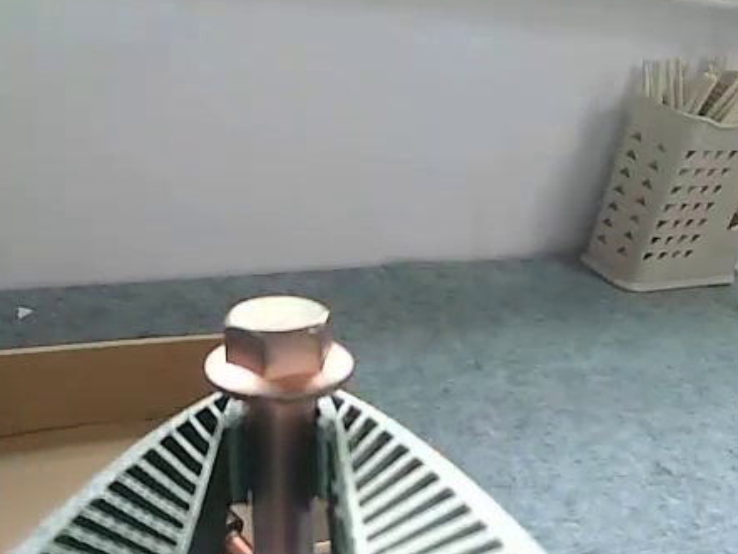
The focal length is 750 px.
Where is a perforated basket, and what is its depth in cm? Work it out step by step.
Pixel: (691, 183)
Edge pixels: (662, 288), (714, 122)
Span in pixels = sqrt((714 - 662)^2 + (288 - 122)^2) = 174 px
Real span: about 15.2 cm
Distance from the camera = focal length * real span / span in pixels = 750 * 15.2 / 174 = 65.5 cm
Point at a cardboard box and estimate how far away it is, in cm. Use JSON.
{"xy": [44, 417], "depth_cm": 38.5}
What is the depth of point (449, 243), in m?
0.639
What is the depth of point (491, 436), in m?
0.450
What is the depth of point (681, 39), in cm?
61.8
